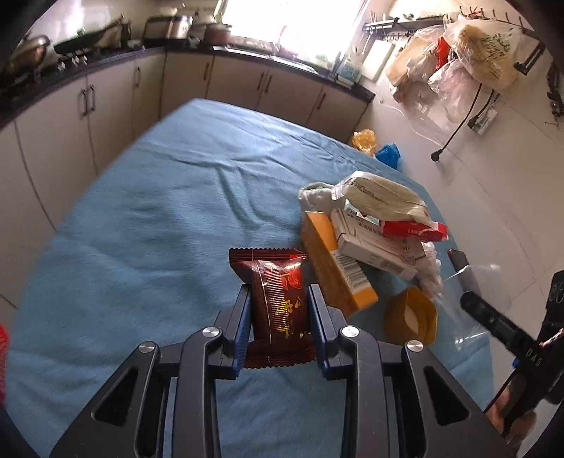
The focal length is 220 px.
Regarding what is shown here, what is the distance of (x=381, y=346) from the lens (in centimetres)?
6.9

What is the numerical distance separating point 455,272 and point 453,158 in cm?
48.3

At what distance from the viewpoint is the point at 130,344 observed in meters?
0.12

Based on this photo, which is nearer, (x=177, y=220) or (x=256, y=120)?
(x=177, y=220)

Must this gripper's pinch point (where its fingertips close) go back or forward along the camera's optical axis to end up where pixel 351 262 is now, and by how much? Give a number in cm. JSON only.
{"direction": "forward", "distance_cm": 4.9}

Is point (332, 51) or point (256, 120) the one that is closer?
point (256, 120)

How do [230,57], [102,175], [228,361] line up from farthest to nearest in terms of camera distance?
1. [230,57]
2. [102,175]
3. [228,361]

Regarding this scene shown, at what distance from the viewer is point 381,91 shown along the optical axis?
1055mm

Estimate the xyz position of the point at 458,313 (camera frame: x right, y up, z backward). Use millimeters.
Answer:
(306, -136, -261)

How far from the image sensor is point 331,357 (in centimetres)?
6.8

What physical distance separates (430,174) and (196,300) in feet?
2.85

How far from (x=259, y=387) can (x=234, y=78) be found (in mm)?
1499

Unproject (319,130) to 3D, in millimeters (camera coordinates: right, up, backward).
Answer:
(270, 727, -1372)

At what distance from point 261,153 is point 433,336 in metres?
0.36

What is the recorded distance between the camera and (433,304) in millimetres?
209

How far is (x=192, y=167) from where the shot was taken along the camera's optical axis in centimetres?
25.9

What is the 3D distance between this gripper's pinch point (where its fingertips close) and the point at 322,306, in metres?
0.04

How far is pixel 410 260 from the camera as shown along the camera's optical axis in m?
0.21

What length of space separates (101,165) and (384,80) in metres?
1.73

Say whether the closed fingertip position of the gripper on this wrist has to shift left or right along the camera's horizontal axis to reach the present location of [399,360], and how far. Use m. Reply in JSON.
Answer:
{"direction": "right", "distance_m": 0.044}

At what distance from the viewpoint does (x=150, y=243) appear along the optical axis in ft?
0.57

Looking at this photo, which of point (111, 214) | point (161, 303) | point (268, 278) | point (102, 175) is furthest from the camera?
point (102, 175)

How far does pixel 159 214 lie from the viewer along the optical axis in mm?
198

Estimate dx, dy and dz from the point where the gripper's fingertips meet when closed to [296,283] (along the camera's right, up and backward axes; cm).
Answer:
(0.8, 0.9, 1.9)

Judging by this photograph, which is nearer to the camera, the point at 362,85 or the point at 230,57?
the point at 230,57

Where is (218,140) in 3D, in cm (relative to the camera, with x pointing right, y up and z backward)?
(-10.3, 15.5, -32.2)
